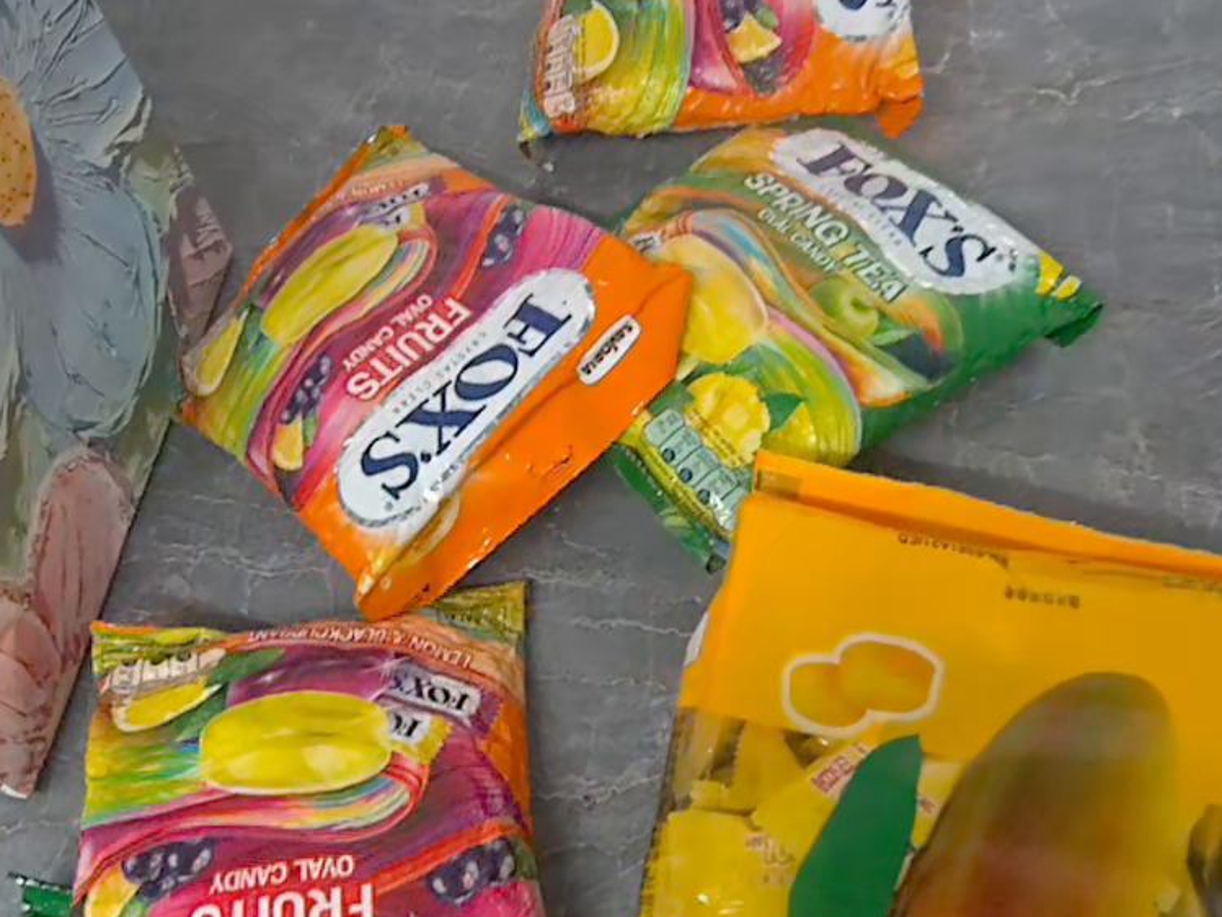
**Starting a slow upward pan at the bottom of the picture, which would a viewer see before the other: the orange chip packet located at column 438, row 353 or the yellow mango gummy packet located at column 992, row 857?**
the yellow mango gummy packet

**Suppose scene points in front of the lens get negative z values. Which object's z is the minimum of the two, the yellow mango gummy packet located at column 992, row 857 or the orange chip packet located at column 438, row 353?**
the orange chip packet

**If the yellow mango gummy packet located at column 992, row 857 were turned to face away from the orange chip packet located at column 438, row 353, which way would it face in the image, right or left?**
right

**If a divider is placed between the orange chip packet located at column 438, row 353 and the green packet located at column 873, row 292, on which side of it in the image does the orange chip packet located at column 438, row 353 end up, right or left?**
left

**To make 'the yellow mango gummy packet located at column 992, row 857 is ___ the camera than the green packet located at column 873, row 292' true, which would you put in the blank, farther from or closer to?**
closer to

